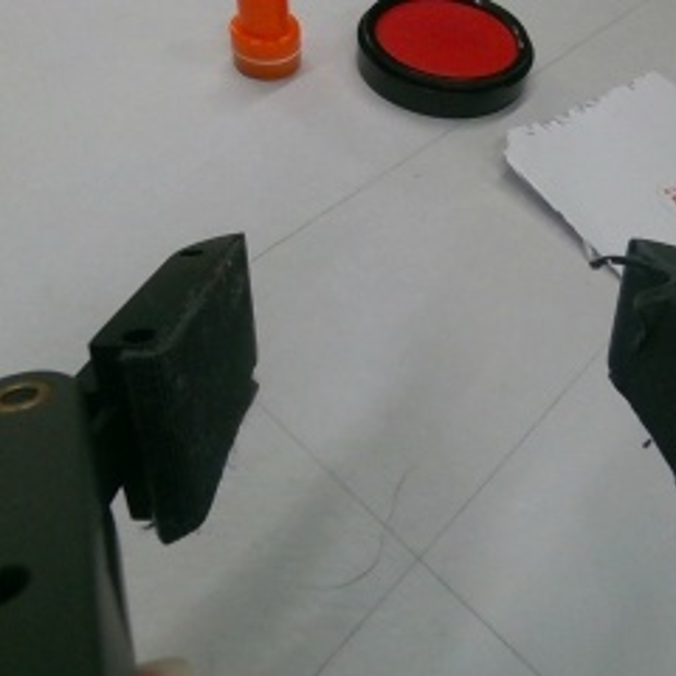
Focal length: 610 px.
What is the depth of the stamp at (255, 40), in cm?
21.9
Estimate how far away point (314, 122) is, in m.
0.215
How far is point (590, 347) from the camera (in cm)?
17.5
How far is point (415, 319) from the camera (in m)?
0.173
